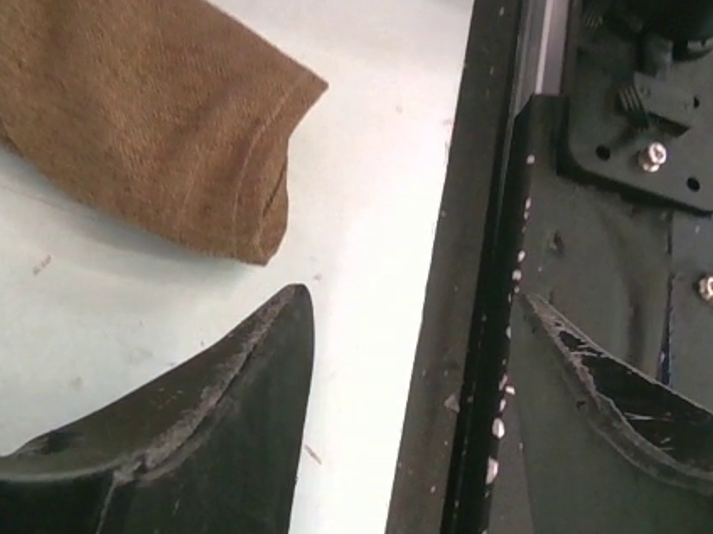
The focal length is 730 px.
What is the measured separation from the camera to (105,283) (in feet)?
0.716

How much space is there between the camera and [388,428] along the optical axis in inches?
8.82

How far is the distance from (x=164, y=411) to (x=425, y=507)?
15.2cm

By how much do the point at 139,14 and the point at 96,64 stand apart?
0.85 inches

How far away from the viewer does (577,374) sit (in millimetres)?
97

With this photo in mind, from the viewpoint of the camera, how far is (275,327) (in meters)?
0.121

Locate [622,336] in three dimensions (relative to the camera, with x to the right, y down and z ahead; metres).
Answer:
(0.094, 0.024, 0.251)

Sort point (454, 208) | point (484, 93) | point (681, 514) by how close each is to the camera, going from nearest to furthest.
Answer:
point (681, 514), point (454, 208), point (484, 93)

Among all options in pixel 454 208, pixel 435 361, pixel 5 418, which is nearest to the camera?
pixel 5 418

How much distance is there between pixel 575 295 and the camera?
0.827 ft

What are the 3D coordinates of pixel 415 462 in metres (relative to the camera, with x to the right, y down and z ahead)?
(0.019, 0.060, 0.225)

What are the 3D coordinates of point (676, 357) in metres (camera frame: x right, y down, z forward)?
(0.114, 0.032, 0.251)

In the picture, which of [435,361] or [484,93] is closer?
[435,361]

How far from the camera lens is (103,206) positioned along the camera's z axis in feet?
0.698

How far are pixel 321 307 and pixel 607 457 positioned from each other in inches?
6.40

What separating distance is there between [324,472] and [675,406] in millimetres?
144

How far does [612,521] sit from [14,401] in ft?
0.576

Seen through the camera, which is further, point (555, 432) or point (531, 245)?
point (531, 245)

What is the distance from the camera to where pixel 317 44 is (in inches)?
10.40

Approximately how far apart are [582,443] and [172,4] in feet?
0.618

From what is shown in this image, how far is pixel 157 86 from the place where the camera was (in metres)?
0.210

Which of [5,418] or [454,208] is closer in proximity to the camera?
[5,418]

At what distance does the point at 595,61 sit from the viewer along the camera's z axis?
279mm
